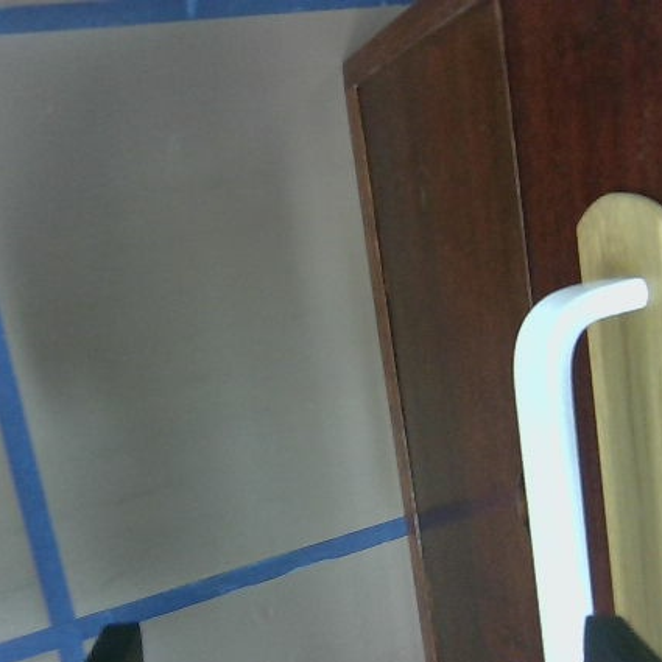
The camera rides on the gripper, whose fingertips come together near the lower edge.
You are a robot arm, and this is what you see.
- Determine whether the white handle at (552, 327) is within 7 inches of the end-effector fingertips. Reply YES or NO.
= YES
